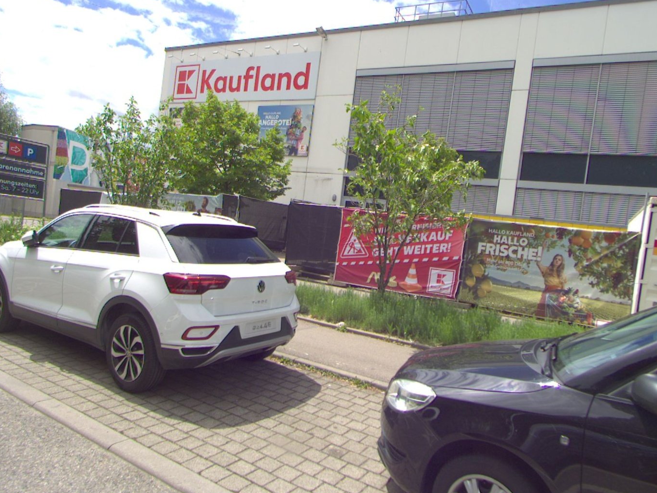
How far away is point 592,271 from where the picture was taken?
10.1 metres

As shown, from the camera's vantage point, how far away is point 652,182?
17.4 m

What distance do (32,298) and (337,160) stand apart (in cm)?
1944

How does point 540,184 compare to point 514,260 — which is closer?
point 514,260

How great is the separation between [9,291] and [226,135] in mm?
15511

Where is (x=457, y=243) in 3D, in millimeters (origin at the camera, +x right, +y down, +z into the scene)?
(3154, -66, 11712)

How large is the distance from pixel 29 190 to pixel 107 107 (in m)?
6.35

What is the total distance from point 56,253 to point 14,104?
67313mm

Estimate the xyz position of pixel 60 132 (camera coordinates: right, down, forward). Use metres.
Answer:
(-30.91, -12.57, 54.85)

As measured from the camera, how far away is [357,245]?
1319 centimetres

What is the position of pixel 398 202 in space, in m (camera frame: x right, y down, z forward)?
(1.22, -0.75, 8.44)

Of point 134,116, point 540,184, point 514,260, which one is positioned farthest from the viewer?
point 540,184

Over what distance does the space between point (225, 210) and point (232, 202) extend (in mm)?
443

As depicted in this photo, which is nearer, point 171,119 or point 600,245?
point 600,245

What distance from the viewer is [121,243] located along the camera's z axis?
444 centimetres

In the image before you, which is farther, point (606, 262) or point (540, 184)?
point (540, 184)

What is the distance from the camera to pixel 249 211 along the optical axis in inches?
705

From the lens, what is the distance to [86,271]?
4.50m

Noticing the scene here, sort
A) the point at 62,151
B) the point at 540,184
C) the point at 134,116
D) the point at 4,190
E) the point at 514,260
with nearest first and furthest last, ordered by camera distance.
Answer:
the point at 514,260
the point at 134,116
the point at 4,190
the point at 540,184
the point at 62,151

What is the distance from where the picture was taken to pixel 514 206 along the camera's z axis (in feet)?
64.2

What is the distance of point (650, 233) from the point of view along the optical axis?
9.61 m

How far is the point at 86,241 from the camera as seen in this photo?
4681mm

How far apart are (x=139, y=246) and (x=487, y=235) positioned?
8.91 m
